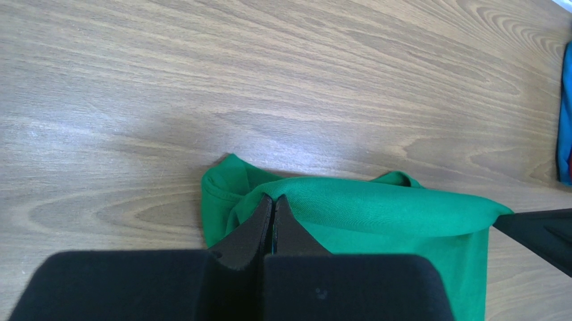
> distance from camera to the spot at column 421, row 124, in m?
0.304
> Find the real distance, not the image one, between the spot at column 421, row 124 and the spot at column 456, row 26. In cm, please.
12.2
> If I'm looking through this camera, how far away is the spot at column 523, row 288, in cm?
40.8
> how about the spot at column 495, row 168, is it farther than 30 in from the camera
No.
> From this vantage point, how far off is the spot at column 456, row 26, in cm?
31.9
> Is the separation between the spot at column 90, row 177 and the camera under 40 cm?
Yes.
